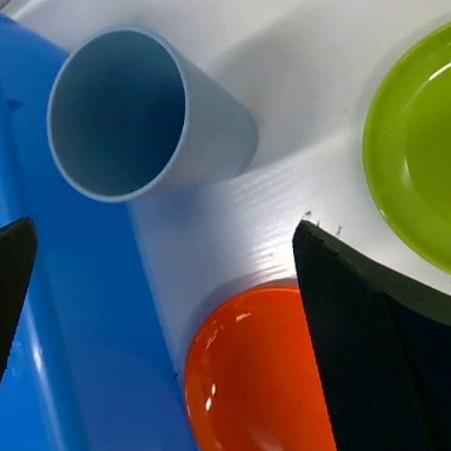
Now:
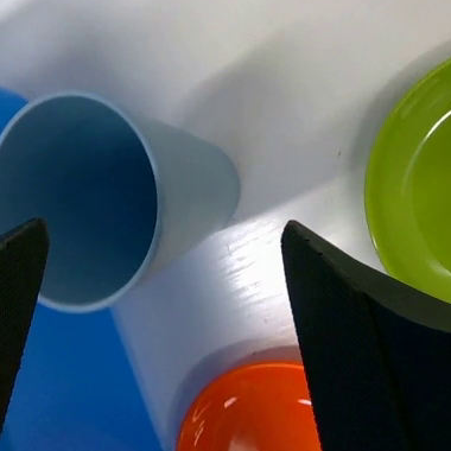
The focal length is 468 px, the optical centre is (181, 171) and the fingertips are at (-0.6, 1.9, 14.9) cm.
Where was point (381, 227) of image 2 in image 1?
[377, 175]
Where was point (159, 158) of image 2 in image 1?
[192, 93]
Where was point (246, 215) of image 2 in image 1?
[261, 163]
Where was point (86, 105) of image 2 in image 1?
[137, 41]
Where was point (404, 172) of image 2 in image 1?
[398, 126]
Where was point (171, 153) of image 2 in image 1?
[202, 94]
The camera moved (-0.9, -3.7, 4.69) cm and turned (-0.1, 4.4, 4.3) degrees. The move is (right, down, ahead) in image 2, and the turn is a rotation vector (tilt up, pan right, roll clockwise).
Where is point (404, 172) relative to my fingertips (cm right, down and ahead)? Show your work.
Match in image 1: (398, 126)
Lens distortion: small
Without the rotation = (398, 126) rotated by (0.1, -4.4, -4.3) degrees = (352, 112)
Disparity in y = 112 − 172 = -60 px
Pixels from centre = 112 − 171 = -59 px
Depth = (focal length × move down − pixels from centre × move ahead) ÷ disparity = (468 × (-3.7) − (-59) × 4.69) ÷ (-60) = (-1731.6 − (-276.71)) ÷ (-60) = -1454.89 ÷ (-60) = 24.2 cm
Right of the camera = (x − centre x) × depth ÷ focal length = (404 − 181) × 24.2 ÷ 468 = 11.5 cm
Down from the camera = (y − centre y) × depth ÷ focal length = (172 − 171) × 24.2 ÷ 468 = 0.1 cm
Offset = (right, down, depth) − fingertips = (11.5, 0.1, 24.2) − (-0.6, 1.9, 14.9) = (12.1, -1.8, 9.3) cm
Between the fingers? no
